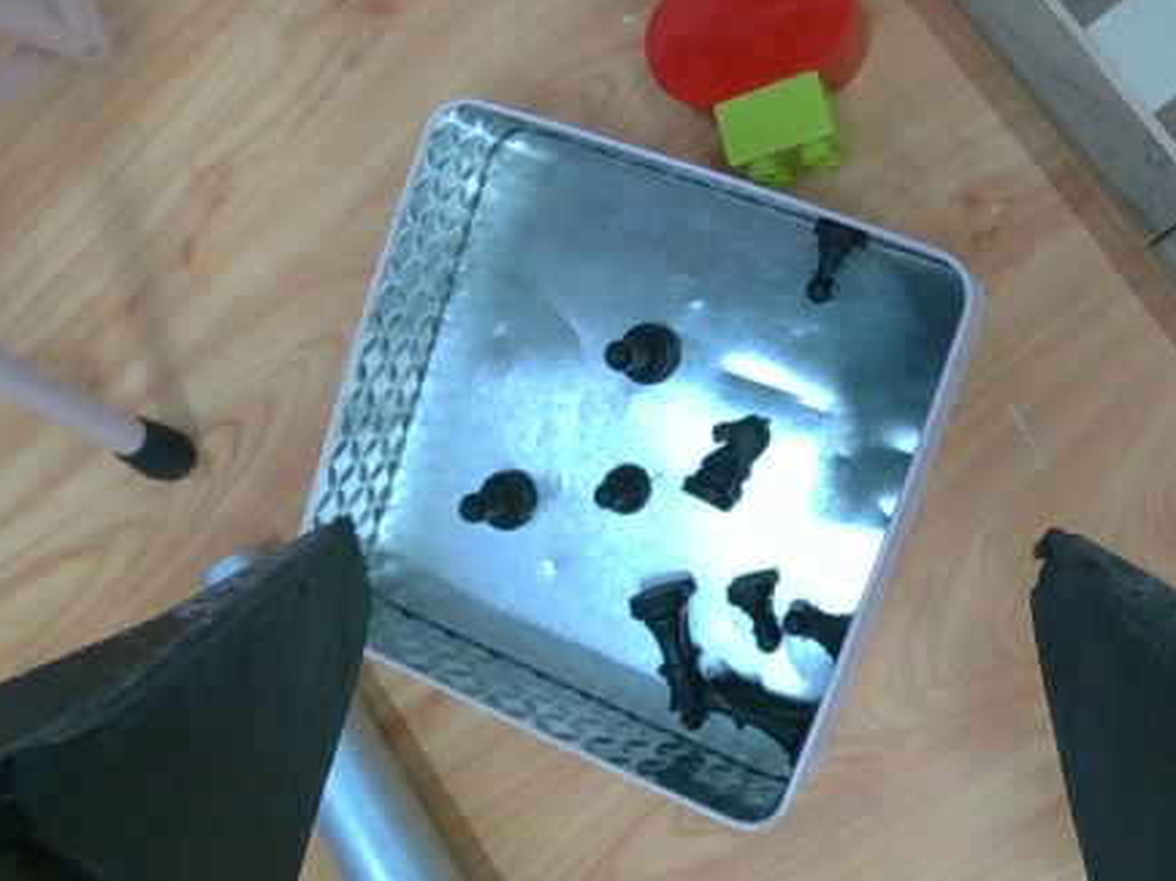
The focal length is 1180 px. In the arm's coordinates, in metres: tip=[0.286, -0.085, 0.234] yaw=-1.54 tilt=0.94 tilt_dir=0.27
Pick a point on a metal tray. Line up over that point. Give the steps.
Metal tray: at (573, 239)
Where the gripper would land: (901, 485)
Error right in the image ≈ -0.113 m
Error up in the image ≈ 0.077 m
Image right, in the arm's axes = (cos(yaw), sin(yaw)) = (cos(-1.54), sin(-1.54)) = (0.031, -1.000)
Image up, in the arm's axes = (-sin(yaw), cos(yaw)) = (1.000, 0.031)
Move = error right × image right + error up × image up = -0.113 × (0.031, -1.000) + 0.077 × (1.000, 0.031) = (0.073, 0.115) m
New position = tip + move = (0.286, -0.085) + (0.073, 0.115) = (0.359, 0.030) m
Distance to move = √(0.073² + 0.115²) = 0.136 m
Lined up to begin with (within 0.02 m)? 0.136 ≥ 0.02, so no
